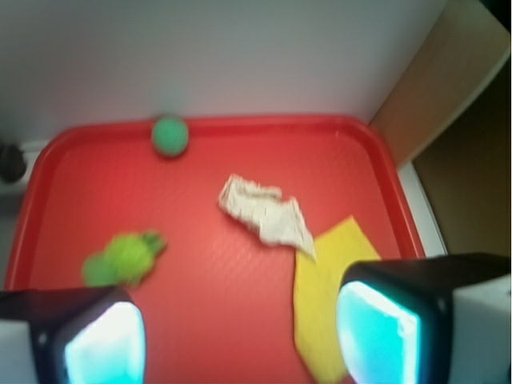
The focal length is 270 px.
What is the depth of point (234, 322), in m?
0.268
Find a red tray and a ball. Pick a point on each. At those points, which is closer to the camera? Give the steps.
Red tray: at (214, 302), depth ≈ 27.5 cm
Ball: at (170, 136), depth ≈ 32.5 cm
Comparison: 27.5 < 32.5
Closer: red tray
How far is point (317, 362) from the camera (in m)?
0.245
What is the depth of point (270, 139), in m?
0.360
